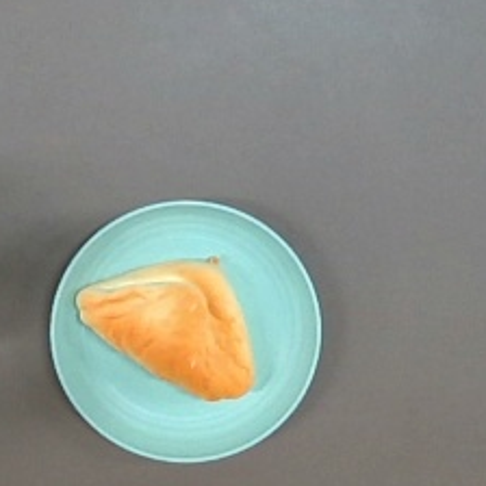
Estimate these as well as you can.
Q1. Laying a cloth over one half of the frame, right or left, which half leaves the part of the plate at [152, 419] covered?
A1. Left

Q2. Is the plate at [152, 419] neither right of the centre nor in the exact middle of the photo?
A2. Yes

